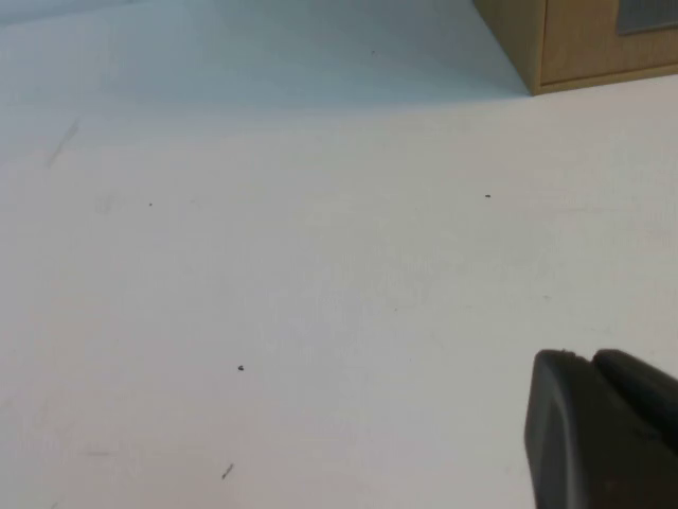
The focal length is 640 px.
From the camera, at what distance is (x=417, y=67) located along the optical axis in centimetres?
46.4

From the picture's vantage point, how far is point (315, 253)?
0.324 m

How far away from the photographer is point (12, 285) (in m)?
0.337

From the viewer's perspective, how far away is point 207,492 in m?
0.232

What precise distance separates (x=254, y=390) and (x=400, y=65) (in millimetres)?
296

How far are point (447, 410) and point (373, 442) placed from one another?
31 mm

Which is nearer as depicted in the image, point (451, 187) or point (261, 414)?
point (261, 414)

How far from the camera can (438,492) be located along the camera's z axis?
22.2 centimetres

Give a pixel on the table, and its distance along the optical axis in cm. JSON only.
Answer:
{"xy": [265, 265], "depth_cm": 32.3}

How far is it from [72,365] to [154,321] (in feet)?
0.128

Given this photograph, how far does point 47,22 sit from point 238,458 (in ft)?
1.861

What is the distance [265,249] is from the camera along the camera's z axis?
0.333 m

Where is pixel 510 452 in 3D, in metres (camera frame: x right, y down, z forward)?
(0.060, 0.068, 0.230)

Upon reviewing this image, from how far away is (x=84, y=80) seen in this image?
1.725 ft

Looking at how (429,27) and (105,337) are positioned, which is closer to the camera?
(105,337)

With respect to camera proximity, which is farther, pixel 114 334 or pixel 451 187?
pixel 451 187

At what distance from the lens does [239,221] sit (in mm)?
355

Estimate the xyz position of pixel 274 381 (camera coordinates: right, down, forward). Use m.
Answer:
(-0.027, 0.050, 0.266)
